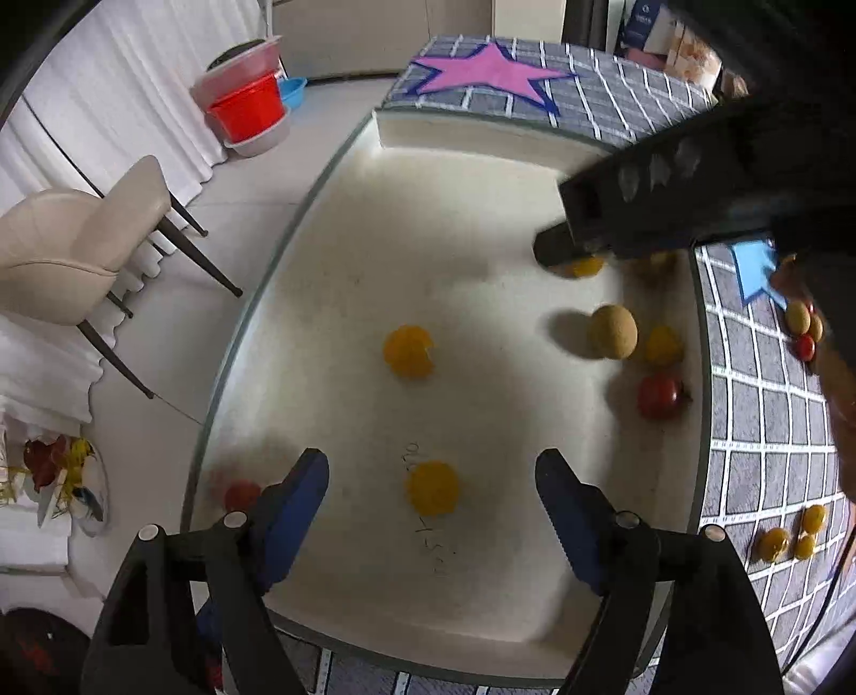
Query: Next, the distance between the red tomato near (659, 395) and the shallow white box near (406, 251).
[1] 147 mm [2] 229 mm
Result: [1]
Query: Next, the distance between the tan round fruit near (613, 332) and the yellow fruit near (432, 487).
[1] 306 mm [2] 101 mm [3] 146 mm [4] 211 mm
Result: [2]
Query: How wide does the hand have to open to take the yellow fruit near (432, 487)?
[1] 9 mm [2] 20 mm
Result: [2]
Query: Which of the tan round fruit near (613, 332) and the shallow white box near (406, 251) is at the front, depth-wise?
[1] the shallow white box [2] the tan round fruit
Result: [2]
